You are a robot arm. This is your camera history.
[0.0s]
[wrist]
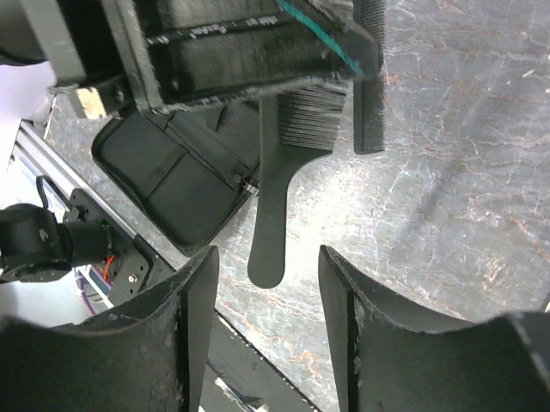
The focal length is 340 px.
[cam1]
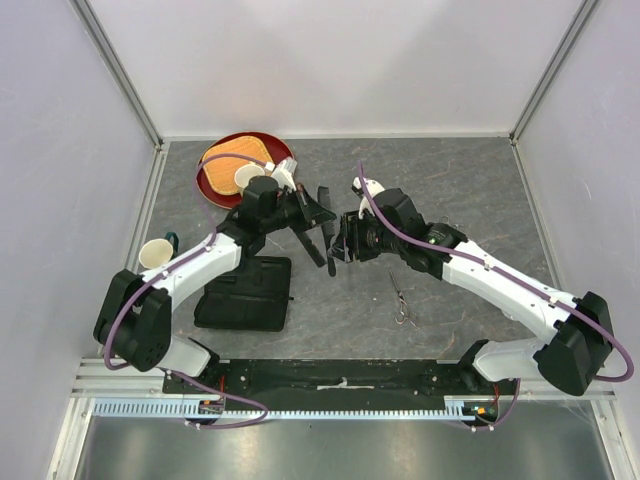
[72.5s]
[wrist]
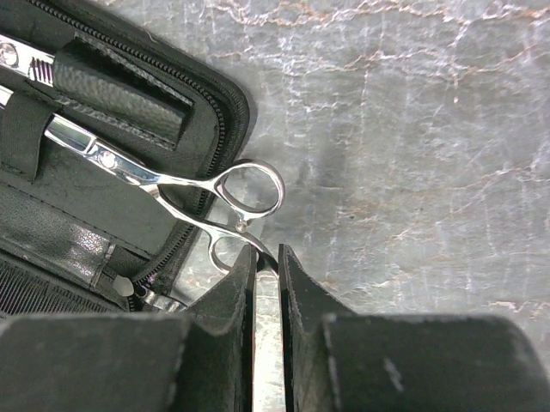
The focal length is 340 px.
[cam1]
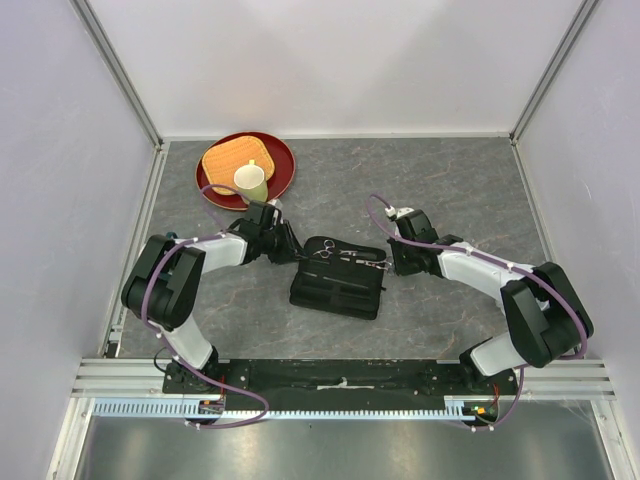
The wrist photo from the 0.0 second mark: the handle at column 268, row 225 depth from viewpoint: 15 cm
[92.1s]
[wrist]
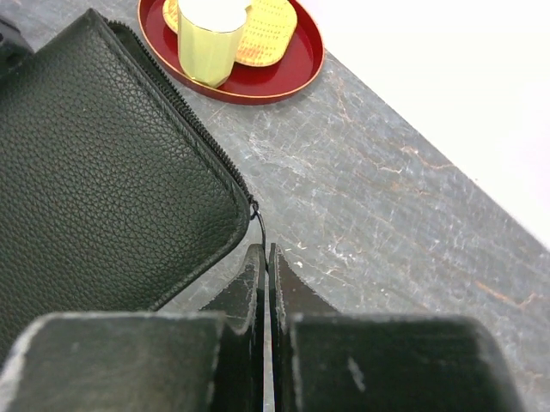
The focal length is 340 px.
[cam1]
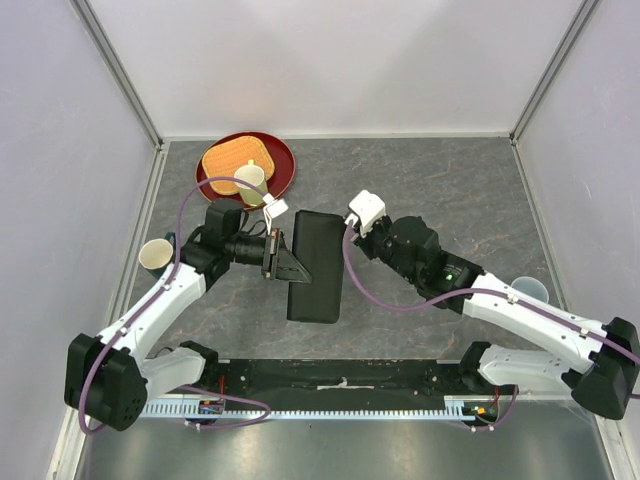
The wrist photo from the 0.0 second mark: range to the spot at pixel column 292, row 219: 35 cm
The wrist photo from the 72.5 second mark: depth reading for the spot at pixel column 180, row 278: 17 cm
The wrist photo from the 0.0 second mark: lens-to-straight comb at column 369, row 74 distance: 12 cm
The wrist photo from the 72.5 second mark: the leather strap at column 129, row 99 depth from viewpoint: 13 cm
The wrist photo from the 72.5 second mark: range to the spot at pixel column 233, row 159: 15 cm
